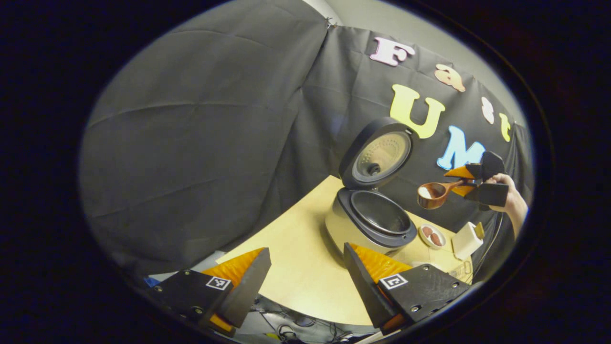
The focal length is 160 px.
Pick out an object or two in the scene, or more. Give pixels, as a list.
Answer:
- open rice cooker (372,217)
- wooden spoon (433,194)

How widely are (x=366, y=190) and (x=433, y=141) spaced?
659 millimetres

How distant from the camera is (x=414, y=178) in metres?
0.782

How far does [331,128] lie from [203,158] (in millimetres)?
729

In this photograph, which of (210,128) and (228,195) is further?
(228,195)

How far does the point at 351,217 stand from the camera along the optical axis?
0.361 m

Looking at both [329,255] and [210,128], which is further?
[210,128]

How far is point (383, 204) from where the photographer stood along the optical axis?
0.492 meters

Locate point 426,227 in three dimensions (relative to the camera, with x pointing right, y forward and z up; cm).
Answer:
(68.1, 63.0, -32.9)

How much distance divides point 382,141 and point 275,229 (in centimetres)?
44.5

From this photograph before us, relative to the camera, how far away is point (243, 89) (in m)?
0.528

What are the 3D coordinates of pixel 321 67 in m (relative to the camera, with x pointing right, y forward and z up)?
(0.095, 0.730, 0.795)

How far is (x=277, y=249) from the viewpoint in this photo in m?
0.390

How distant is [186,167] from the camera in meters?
0.491

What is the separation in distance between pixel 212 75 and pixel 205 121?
21.8 cm

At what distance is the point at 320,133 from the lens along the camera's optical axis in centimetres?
91.2

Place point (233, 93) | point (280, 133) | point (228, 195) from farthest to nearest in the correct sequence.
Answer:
point (280, 133) > point (228, 195) > point (233, 93)

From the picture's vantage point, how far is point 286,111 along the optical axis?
0.809 meters
